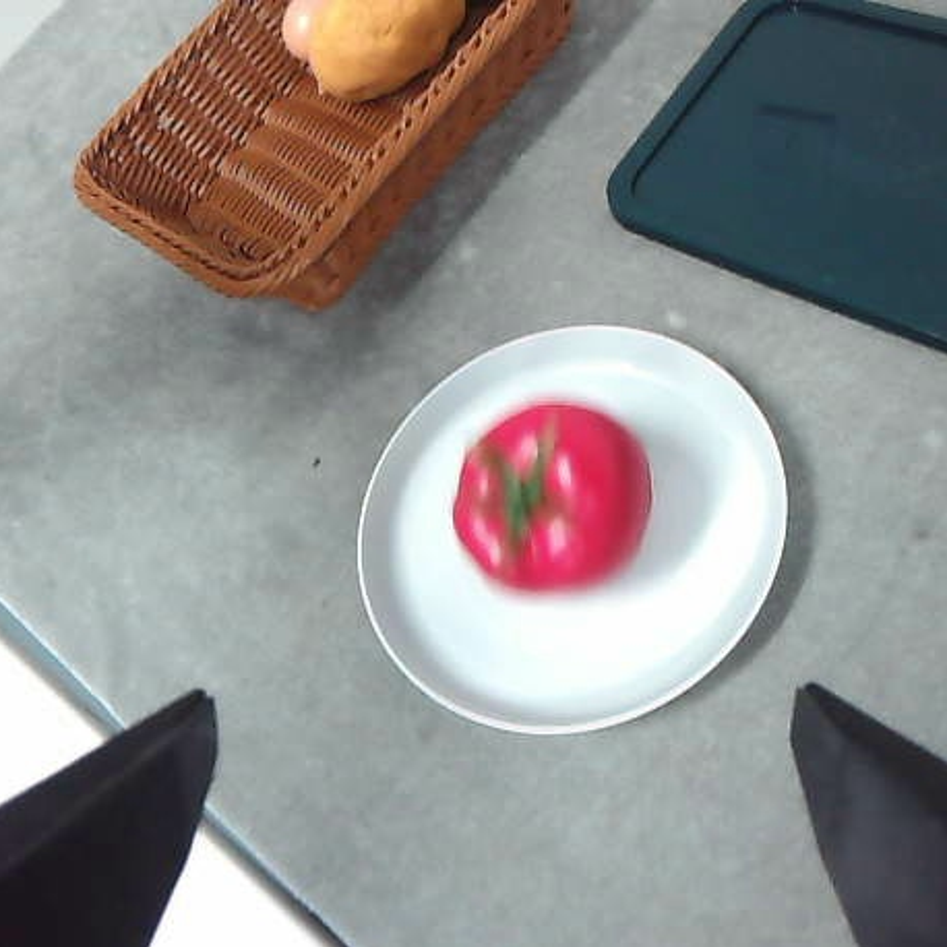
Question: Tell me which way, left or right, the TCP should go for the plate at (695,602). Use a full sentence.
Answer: To bring the tool in line with the plate, nudge it right.

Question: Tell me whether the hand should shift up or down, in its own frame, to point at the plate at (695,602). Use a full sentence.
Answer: In the gripper's frame, pointing straight at the plate at (695,602) requires the gripper to move down.

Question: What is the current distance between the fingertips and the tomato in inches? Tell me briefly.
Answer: Straight-line range from the fingertips to the tomato: 8.9 inches.

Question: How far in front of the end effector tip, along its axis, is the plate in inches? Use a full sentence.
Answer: The gripper's remaining advance to be level with the plate is 8.9 inches.

